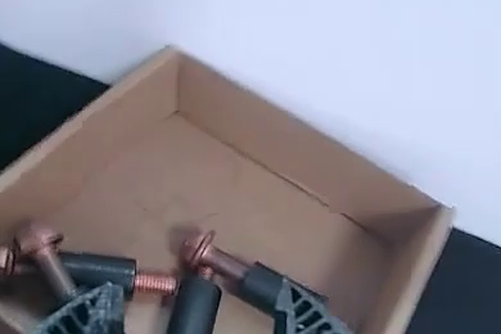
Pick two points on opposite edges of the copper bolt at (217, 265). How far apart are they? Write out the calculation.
True size ≈ 2.8 cm
Edge pixels: (189, 238), (234, 281)
Apparent size = √((234 - 189)² + (281 - 238)²) = 62 px
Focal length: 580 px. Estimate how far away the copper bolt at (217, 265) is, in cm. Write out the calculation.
Depth = focal length · true size / apparent size = 580 · 2.8 / 62 = 26.2 cm
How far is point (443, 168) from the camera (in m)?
0.286
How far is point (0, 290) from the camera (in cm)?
24.4
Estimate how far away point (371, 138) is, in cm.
28.8
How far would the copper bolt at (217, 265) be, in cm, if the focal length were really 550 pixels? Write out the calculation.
Depth = focal length · true size / apparent size = 550 · 2.8 / 62 = 24.8 cm
